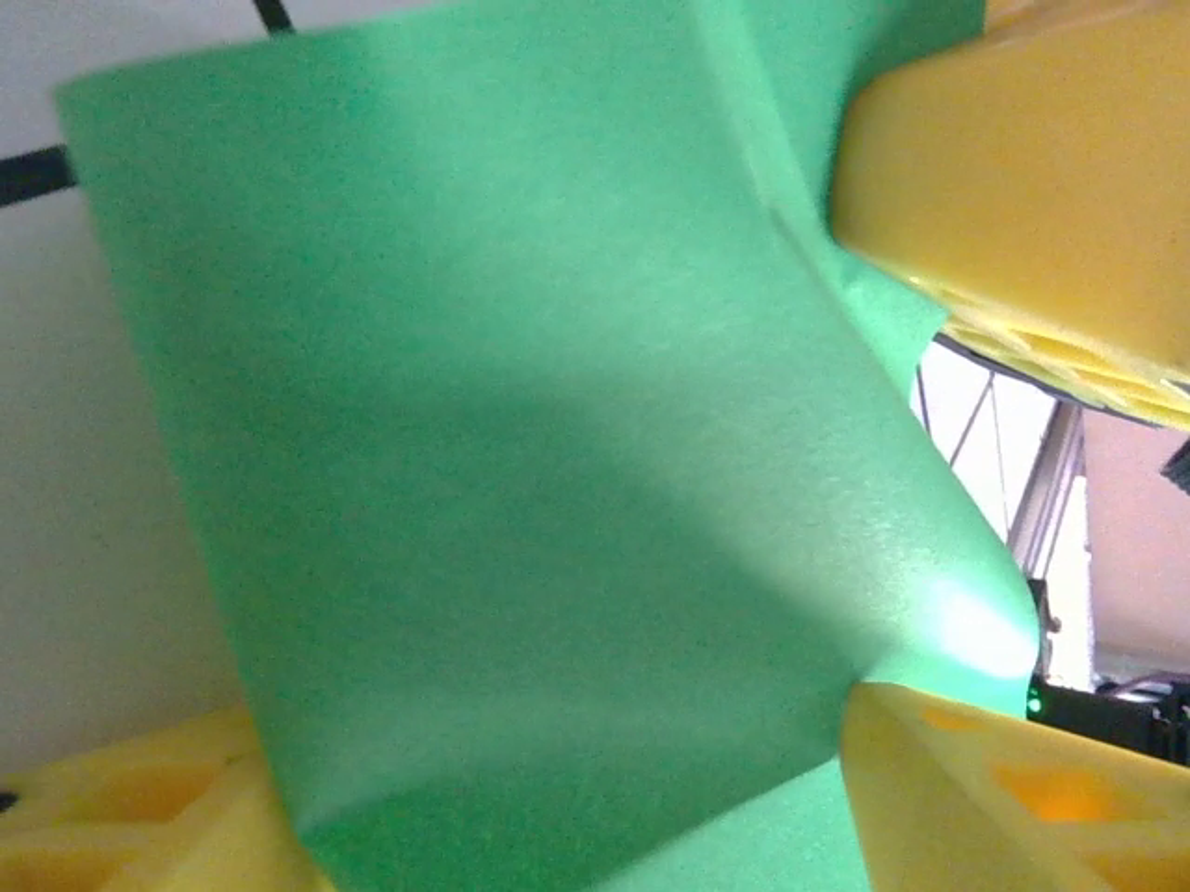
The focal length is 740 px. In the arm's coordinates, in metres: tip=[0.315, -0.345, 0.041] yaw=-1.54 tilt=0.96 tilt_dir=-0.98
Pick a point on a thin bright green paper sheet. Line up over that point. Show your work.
Thin bright green paper sheet: at (571, 497)
Spot straight below the gripper: (602, 717)
Gap right in the picture: about -0.017 m
Gap up in the picture: about 0.030 m
Picture right, in the arm's axes = (cos(yaw), sin(yaw)) = (cos(-1.54), sin(-1.54)) = (0.031, -1.000)
Picture up, in the arm's axes = (-sin(yaw), cos(yaw)) = (1.000, 0.031)
Move = gap right * picture right + gap up * picture up = -0.017 * (0.031, -1.000) + 0.030 * (1.000, 0.031) = (0.029, 0.018) m
Target = tip + move = (0.315, -0.345) + (0.029, 0.018) = (0.344, -0.327) m
Distance to move = sqrt(0.029^2 + 0.018^2) = 0.034 m
Already lined up (within 0.02 m)? 0.034 >= 0.02, so no
